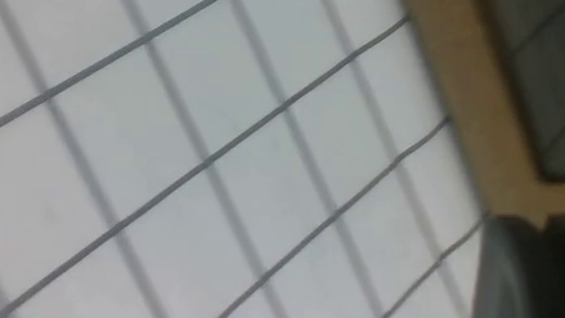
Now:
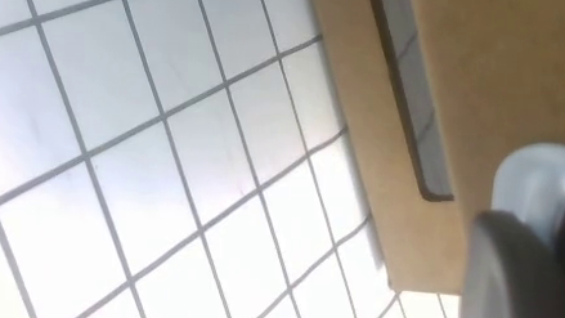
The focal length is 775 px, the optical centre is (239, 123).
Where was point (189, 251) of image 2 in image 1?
[257, 303]
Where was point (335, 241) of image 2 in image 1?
[439, 255]
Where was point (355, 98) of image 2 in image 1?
[445, 91]
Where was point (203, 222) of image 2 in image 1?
[271, 267]
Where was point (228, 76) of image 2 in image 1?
[282, 100]
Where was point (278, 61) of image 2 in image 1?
[345, 66]
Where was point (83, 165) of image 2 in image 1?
[117, 239]
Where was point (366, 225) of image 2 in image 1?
[482, 226]
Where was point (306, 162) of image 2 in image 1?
[395, 172]
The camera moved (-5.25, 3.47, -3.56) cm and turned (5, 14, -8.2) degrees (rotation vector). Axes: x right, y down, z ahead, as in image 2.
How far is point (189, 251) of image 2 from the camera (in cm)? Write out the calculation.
Match in image 1: (257, 303)
Lens distortion: small
With the camera's turn undone = (257, 303) rotated by (-5, -14, 8.2) degrees = (31, 369)
Parallax in x = 31 − 189 = -158 px
Pixels from centre = 31 − 239 = -208 px
Depth = (focal length × move right − pixels from centre × move ahead) / parallax = (775 × (-5.25) − (-208) × (-3.56)) / (-158) = (-4068.75 − 740.48) / (-158) = -4809.23 / (-158) = 30.4 cm
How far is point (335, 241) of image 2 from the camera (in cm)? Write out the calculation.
Match in image 1: (439, 255)
Lens distortion: small
With the camera's turn undone = (439, 255) rotated by (-5, -14, 8.2) degrees = (223, 335)
Parallax in x = 223 − 335 = -112 px
Pixels from centre = 223 − 239 = -16 px
Depth = (focal length × move right − pixels from centre × move ahead) / parallax = (775 × (-5.25) − (-16) × (-3.56)) / (-112) = (-4068.75 − 56.96) / (-112) = -4125.71 / (-112) = 36.8 cm
